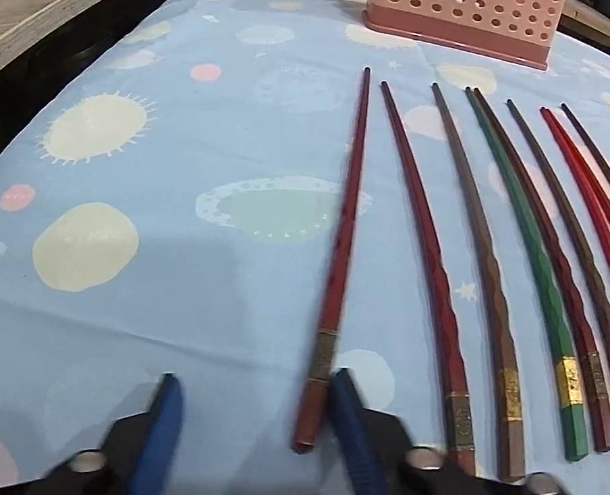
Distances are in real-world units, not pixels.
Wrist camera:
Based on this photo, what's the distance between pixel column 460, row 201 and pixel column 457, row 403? Approximately 3.9 inches
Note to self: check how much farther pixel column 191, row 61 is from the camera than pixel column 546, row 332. Approximately 4.6 inches
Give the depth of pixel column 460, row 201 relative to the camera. Approximately 7.4 inches
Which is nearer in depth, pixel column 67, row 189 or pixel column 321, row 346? Pixel column 321, row 346
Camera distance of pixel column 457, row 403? Approximately 4.9 inches
